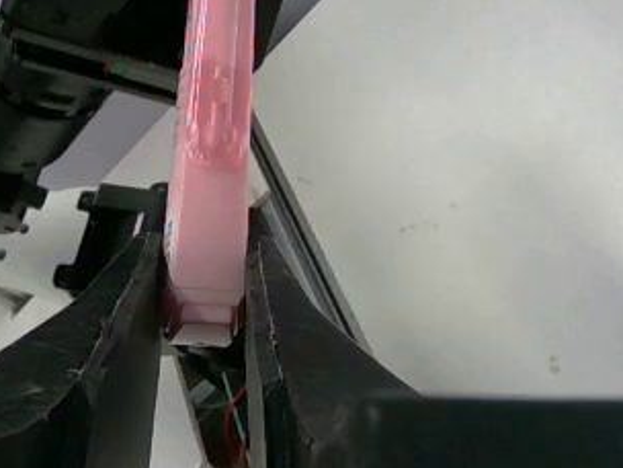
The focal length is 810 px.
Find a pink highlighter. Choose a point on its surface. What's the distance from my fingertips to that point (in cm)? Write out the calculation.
Where the fingertips would meet: pixel (203, 256), depth ≈ 14.9 cm
Pink highlighter: pixel (205, 235), depth ≈ 13.0 cm
Forward = object depth - fingertip depth = 13.0 - 14.9 = -1.9 cm
Right of the fingertips ≈ 0.1 cm
Down from the fingertips ≈ -0.6 cm
Straight-line distance = √(forward² + right² + down²) = √((-1.9)² + 0.1² + (-0.6)²) = 2.0 cm
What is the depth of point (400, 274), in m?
0.481
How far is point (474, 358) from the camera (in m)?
0.416
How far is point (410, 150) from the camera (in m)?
0.522
